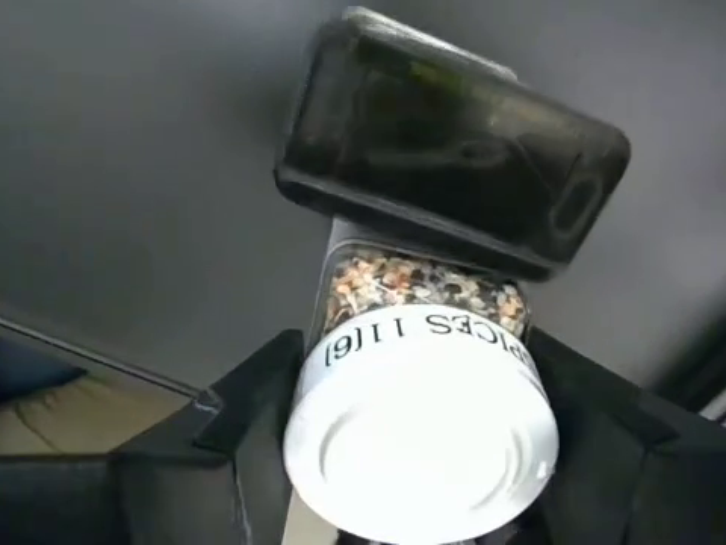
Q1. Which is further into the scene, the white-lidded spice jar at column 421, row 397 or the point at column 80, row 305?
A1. the point at column 80, row 305

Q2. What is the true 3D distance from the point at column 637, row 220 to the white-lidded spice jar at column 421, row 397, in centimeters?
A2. ~14.4 centimeters

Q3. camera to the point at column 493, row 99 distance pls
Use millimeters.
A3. ~73 millimeters

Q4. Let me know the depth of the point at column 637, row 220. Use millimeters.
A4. ~177 millimeters

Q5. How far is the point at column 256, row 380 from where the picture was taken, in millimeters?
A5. ~78 millimeters

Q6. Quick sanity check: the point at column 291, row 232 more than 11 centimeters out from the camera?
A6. yes

